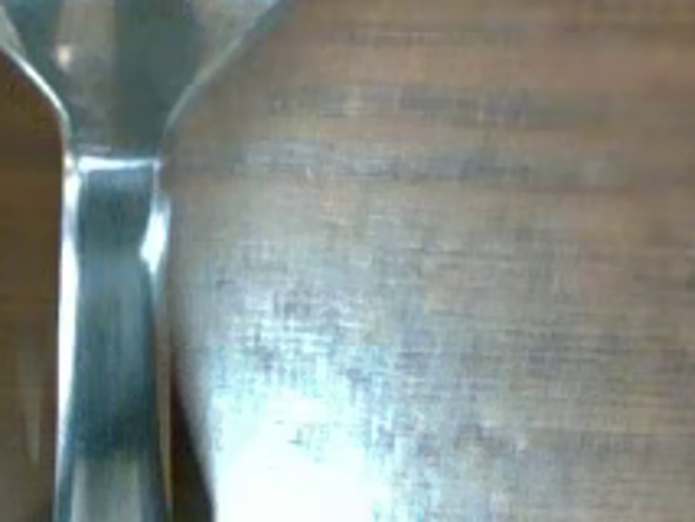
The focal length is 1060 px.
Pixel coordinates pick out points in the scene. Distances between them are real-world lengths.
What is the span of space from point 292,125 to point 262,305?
0.01 m

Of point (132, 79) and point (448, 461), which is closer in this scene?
point (132, 79)

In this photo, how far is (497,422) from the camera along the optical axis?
0.10 m

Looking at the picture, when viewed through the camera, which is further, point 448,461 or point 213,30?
point 448,461

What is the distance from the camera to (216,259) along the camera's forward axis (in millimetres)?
84

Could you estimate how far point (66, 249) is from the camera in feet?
0.26

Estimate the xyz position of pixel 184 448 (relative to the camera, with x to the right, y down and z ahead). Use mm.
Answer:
(-14, 16, 91)

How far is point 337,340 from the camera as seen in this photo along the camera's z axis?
90 mm

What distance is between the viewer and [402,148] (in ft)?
0.27

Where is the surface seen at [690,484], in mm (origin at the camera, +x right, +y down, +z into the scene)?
(30, 20, 107)

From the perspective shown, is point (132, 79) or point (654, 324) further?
point (654, 324)

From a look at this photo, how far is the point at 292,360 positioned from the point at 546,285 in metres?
0.02

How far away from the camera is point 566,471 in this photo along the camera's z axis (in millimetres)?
103

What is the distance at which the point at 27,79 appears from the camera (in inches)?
2.88

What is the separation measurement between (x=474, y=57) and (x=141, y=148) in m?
0.03

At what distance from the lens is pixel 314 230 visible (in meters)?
0.09

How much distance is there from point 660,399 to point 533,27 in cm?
3.7

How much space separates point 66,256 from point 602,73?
43mm

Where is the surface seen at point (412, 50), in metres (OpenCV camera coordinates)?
(0.004, -0.015, 0.080)

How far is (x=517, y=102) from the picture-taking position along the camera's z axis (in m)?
0.08

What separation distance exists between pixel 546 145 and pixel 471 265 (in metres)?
0.01
